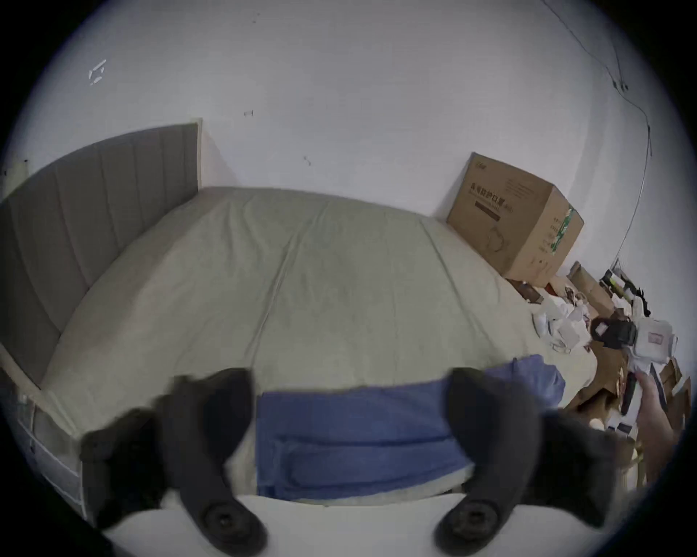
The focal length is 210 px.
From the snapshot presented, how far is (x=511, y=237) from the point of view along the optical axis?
0.746 meters

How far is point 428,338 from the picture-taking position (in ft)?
1.339

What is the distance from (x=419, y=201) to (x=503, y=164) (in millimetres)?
552

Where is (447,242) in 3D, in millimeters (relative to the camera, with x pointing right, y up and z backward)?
(469, 177, -901)

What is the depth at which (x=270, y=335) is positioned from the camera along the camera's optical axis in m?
0.335

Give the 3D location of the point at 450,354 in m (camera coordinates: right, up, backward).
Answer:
(0.213, -0.157, -0.382)

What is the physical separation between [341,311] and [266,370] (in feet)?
0.622

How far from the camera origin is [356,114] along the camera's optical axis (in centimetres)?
79.9

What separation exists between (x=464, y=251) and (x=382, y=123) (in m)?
0.752

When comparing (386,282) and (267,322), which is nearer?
(267,322)

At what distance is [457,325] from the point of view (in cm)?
45.7

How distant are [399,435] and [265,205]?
0.850 m

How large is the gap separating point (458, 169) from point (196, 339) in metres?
1.420

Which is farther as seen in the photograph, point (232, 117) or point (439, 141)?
point (439, 141)

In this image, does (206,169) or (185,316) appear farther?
(206,169)

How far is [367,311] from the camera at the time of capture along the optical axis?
0.434 m

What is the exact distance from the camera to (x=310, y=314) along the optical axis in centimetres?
39.1

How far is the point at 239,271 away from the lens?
17.28 inches

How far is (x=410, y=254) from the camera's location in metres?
0.694

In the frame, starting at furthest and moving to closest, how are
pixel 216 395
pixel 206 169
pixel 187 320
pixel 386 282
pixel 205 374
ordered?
pixel 206 169 → pixel 386 282 → pixel 187 320 → pixel 205 374 → pixel 216 395

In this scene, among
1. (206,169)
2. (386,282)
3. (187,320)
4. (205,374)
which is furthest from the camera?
(206,169)

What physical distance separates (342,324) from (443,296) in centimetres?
31.9

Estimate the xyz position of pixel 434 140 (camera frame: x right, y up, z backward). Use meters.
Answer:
(0.473, 0.769, -0.907)
